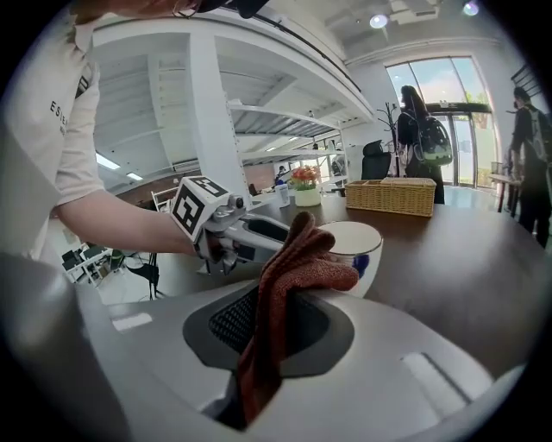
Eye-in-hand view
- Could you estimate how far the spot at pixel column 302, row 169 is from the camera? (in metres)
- 0.540 metres
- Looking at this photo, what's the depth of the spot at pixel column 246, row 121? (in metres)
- 1.212 metres
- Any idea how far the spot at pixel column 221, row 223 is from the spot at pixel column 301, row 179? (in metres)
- 0.454 metres
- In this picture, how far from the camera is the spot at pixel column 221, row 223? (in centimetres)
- 16.6 centimetres
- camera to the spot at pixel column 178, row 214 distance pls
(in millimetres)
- 162 millimetres
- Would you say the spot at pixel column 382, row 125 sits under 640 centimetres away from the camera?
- Yes
